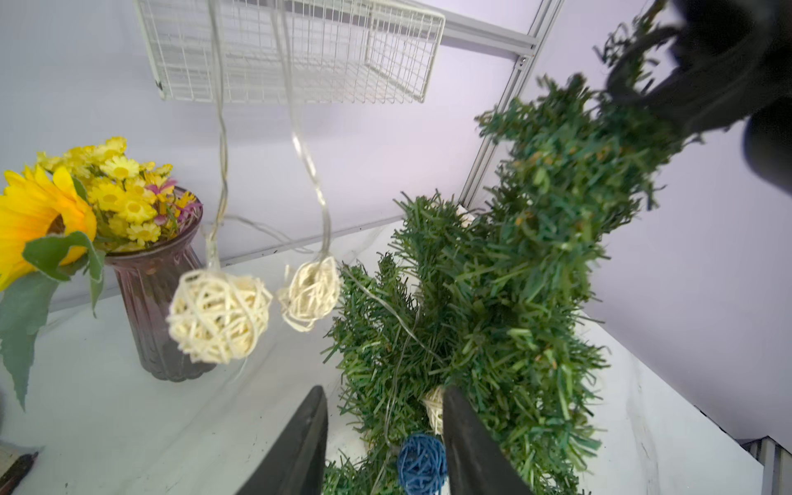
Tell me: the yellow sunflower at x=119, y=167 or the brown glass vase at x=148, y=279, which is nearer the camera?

yellow sunflower

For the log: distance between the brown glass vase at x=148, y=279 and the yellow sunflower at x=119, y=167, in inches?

3.9

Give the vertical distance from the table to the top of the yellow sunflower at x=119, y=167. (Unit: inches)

10.5

